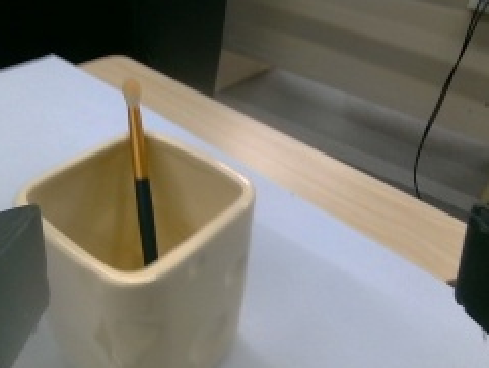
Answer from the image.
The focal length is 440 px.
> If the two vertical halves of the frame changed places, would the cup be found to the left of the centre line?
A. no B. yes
A
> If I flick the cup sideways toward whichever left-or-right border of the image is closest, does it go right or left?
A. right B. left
B
